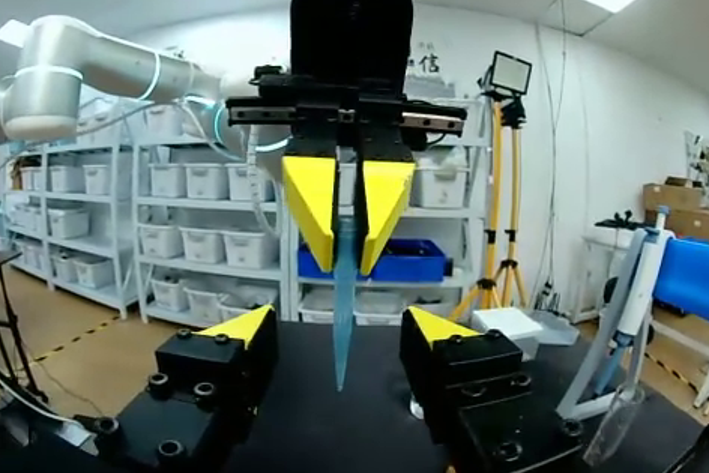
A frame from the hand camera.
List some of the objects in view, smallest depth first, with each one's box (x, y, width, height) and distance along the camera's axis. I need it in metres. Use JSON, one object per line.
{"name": "white box", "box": [472, 308, 72, 52], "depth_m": 0.488}
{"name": "yellow tripod", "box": [449, 99, 78, 222], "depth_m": 1.595}
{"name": "blue plastic bin", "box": [297, 239, 149, 43], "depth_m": 1.703}
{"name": "white box", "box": [412, 165, 57, 44], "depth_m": 1.712}
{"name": "white storage bin", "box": [183, 282, 39, 42], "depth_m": 1.864}
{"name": "white storage bin", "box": [221, 230, 57, 39], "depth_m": 1.868}
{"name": "white storage bin", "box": [138, 224, 45, 34], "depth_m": 1.882}
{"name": "white storage bin", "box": [225, 164, 50, 39], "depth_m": 1.893}
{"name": "white storage bin", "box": [180, 227, 45, 36], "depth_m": 1.897}
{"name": "white storage bin", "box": [144, 104, 39, 37], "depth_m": 1.911}
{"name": "white storage bin", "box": [185, 164, 43, 36], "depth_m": 1.932}
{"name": "white storage bin", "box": [152, 278, 36, 34], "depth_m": 1.957}
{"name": "white storage bin", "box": [149, 164, 37, 34], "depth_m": 1.969}
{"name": "white storage bin", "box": [74, 255, 40, 33], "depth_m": 2.050}

